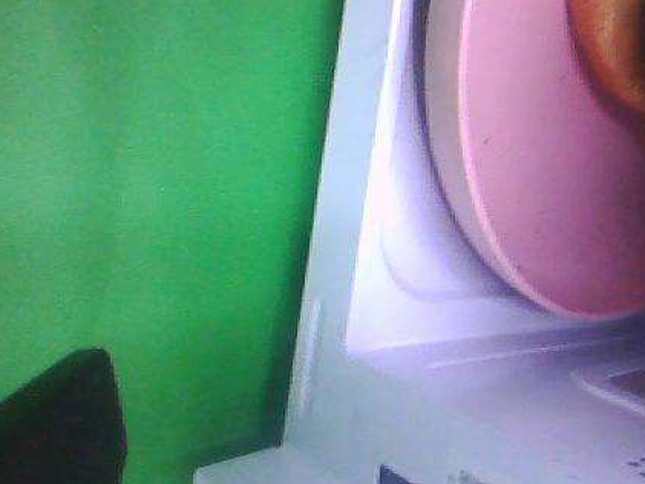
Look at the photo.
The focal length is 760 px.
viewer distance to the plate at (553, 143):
283 millimeters
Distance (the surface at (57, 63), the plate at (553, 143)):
174 millimeters
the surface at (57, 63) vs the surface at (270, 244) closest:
the surface at (57, 63)
